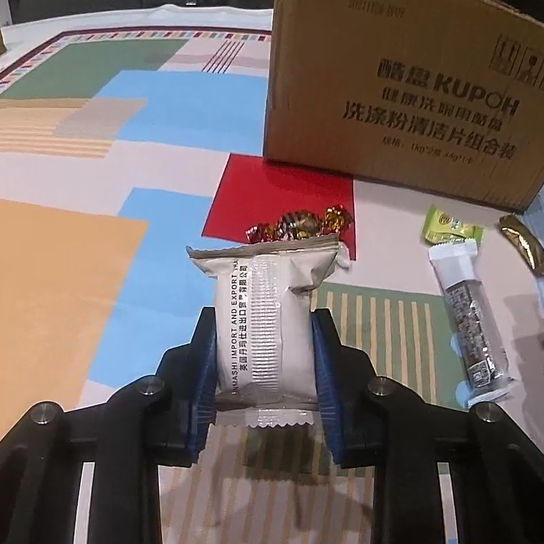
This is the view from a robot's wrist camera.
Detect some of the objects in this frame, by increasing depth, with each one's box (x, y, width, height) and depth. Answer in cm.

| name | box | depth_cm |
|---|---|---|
| silver snack bar | [445, 281, 61, 111] | 15.5 |
| gold wrapped candy | [246, 205, 107, 38] | 20.9 |
| green candy packet | [422, 205, 61, 40] | 22.7 |

